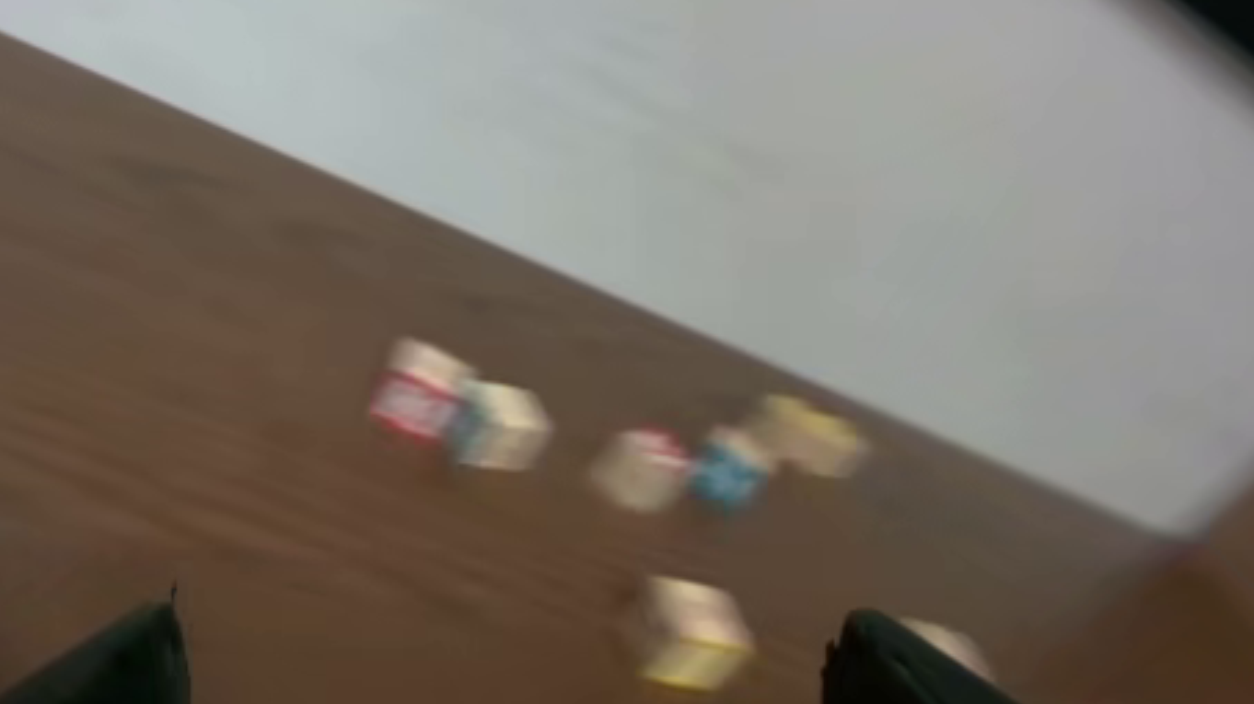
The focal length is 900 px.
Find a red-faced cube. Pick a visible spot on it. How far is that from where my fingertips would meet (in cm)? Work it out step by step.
Where the fingertips would meet: pixel (501, 653), depth ≈ 9.5 cm
Red-faced cube: pixel (426, 376), depth ≈ 41.4 cm
Forward = object depth - fingertip depth = 41.4 - 9.5 = 31.9 cm
Right of the fingertips ≈ -3.8 cm
Down from the fingertips ≈ -1.5 cm
Total distance = √(forward² + right² + down²) = √(31.9² + (-3.8)² + (-1.5)²) = 32.2 cm
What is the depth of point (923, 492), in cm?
70.3
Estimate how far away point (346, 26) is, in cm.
55.1
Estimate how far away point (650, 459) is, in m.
0.46
